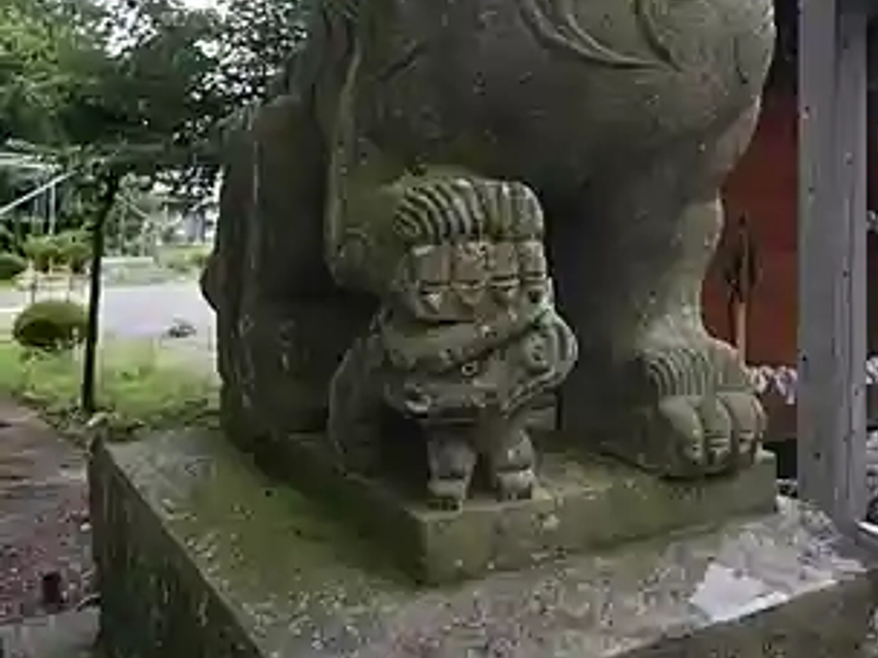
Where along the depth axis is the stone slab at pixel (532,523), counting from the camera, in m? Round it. About 1.6 m
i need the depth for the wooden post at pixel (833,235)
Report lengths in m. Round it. About 4.2 m
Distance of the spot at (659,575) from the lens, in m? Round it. About 1.6 m
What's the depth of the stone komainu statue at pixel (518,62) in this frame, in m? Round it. About 1.6 m
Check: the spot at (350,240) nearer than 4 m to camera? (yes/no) Yes
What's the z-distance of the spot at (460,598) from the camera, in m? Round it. About 1.5 m
